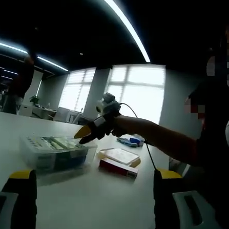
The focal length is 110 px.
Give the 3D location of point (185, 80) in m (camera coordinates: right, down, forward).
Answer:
(1.797, -0.855, 2.179)

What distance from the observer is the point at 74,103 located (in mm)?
4054

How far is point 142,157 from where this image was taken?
63.9 centimetres

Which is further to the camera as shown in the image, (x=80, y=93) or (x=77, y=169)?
(x=80, y=93)

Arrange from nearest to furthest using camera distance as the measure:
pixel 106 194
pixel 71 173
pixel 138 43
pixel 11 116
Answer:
pixel 106 194, pixel 71 173, pixel 11 116, pixel 138 43

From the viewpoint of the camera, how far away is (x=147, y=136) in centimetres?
35.0

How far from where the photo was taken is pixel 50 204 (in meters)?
0.113

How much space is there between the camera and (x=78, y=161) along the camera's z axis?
12.02 inches

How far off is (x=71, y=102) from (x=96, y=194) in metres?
4.409

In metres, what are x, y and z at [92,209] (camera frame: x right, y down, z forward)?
(-0.033, 0.176, 0.143)

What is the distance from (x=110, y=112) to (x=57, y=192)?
276mm

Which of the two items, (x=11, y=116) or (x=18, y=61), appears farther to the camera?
(x=18, y=61)

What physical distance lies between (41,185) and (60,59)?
498.8cm

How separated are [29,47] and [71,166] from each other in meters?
4.815

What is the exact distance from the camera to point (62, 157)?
9.60 inches

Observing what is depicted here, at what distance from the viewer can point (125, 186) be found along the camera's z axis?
0.859 feet

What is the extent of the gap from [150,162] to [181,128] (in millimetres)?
1963

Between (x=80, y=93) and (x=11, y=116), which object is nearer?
(x=11, y=116)

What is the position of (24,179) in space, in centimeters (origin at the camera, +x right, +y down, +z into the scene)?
(-7.3, 5.4, 5.5)

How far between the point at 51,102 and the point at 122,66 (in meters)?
3.885

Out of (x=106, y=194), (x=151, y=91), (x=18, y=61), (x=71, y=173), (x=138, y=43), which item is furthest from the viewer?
(x=18, y=61)

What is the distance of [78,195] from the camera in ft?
0.560

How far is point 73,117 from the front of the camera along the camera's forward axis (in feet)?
10.757
